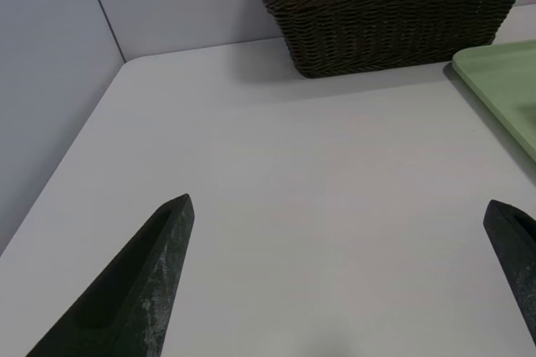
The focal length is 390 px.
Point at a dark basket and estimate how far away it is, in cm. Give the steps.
Position in the image: (347, 35)
Endpoints: (285, 38), (493, 38)
Span in pixels = 493 − 285 = 208 px
Physical span ≈ 24.0 cm
Depth = focal length × physical span ÷ span in pixels = 390 × 24.0 ÷ 208 = 45.0 cm
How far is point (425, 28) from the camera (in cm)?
42.5
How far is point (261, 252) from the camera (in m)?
0.28
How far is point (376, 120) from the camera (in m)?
0.39
